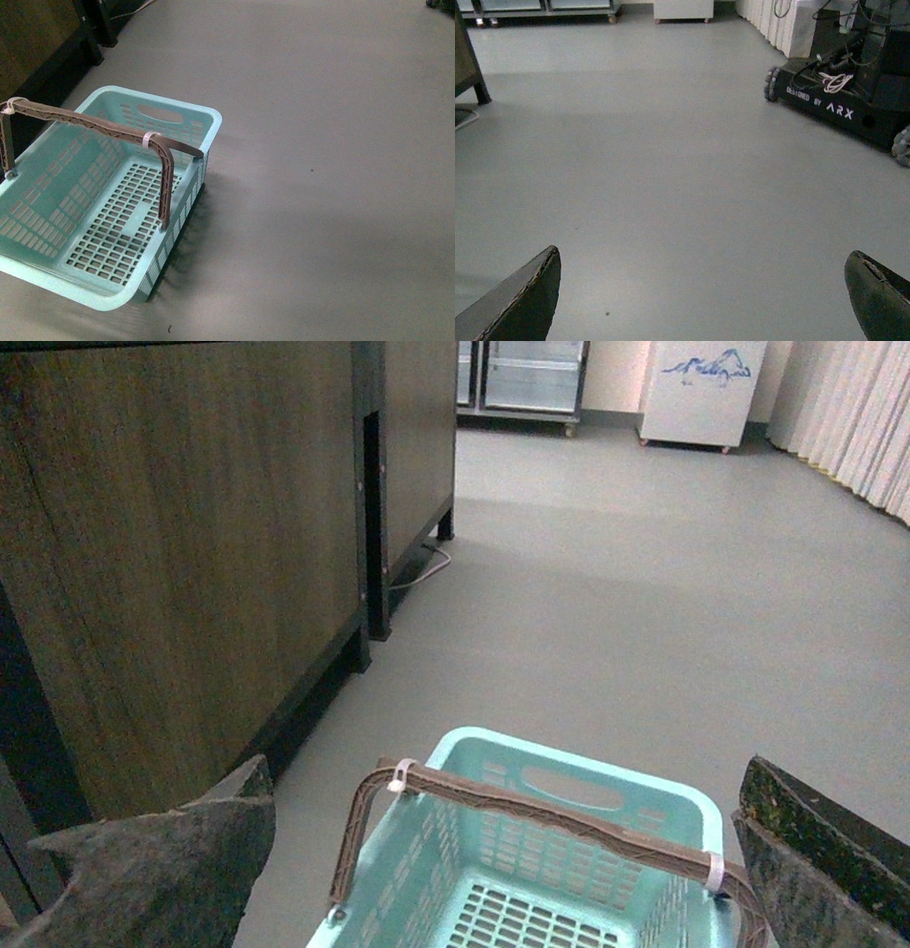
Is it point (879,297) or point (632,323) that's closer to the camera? The closer one is point (879,297).
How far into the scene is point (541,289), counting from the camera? The camera is 0.083 metres from point (541,289).
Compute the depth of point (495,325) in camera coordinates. It's 0.067 metres away.
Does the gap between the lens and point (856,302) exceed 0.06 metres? Yes.
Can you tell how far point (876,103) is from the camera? Approximately 1.047 metres.
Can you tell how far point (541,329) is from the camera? Around 0.085 metres.
